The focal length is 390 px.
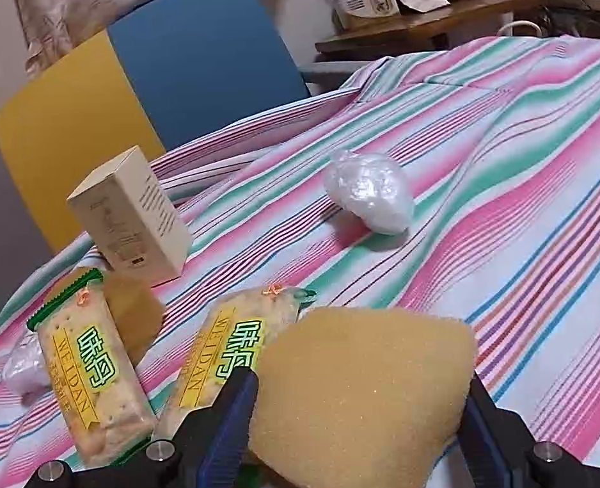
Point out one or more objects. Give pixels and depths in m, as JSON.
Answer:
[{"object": "yellow sponge", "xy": [361, 409], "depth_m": 0.094}, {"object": "chair", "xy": [168, 57], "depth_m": 0.816}, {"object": "cream box", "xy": [130, 218], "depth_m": 0.260}]

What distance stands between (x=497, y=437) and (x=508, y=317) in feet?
0.243

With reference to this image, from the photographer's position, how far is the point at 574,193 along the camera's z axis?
0.174 metres

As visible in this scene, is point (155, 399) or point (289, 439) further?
point (155, 399)

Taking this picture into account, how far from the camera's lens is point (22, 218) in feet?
2.610

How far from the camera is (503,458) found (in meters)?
0.066

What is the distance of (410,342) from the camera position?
106mm

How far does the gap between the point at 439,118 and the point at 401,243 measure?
0.568 ft

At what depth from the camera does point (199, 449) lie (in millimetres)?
77

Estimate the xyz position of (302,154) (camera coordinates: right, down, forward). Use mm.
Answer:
(1, -87, 378)

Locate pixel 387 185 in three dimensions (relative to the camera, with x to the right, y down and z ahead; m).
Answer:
(0.045, -0.031, 0.199)

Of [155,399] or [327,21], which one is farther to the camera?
[327,21]

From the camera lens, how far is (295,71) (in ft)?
2.948

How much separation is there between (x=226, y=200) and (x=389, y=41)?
678 mm

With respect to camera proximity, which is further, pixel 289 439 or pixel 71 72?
pixel 71 72

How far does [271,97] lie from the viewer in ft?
2.936

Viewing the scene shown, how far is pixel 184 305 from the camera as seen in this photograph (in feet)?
0.828

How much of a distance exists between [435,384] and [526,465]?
0.035 metres
